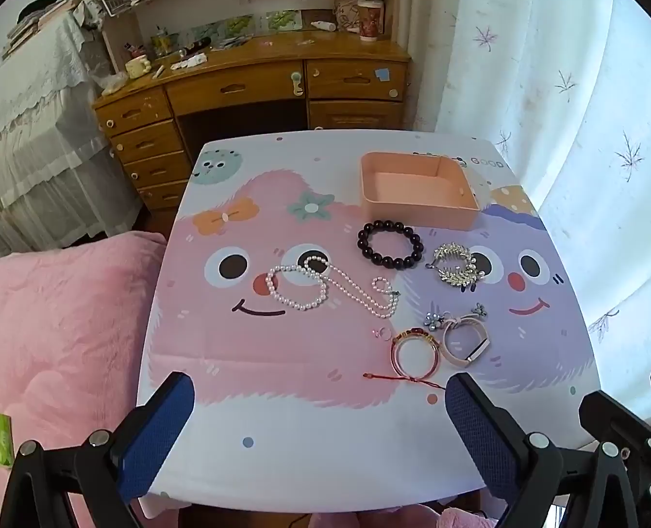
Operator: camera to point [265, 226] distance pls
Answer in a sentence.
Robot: From the lens, point [265, 226] is about 45.0 centimetres away.
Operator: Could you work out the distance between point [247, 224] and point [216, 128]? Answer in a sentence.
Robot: The segment joining point [247, 224] and point [216, 128] has a length of 102.3 centimetres.
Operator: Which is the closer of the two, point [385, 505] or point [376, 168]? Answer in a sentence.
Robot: Between point [376, 168] and point [385, 505], the nearer to the camera turns out to be point [385, 505].
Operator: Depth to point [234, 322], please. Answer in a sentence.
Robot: The camera sees point [234, 322] at a depth of 36.2 centimetres.
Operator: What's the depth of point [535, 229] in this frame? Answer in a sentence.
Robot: Point [535, 229] has a depth from the camera of 44.9 centimetres.
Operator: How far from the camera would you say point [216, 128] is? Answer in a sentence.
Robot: Measured from the camera, point [216, 128] is 121.4 centimetres away.
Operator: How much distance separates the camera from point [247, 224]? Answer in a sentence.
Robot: Along the camera's viewing axis, point [247, 224] is 45.3 centimetres out.
